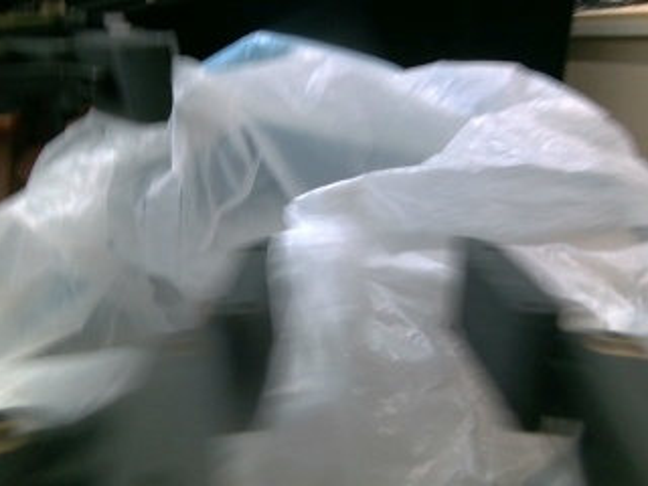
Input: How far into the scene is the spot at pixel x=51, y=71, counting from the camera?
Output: approximately 13.4 cm
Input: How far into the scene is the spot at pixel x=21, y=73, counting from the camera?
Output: approximately 13.4 cm
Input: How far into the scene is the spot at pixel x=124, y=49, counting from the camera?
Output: approximately 11.0 cm
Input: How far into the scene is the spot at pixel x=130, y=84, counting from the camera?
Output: approximately 11.5 cm
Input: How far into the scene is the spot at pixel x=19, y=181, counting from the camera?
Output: approximately 18.8 cm
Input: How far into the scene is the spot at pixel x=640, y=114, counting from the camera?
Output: approximately 152.8 cm
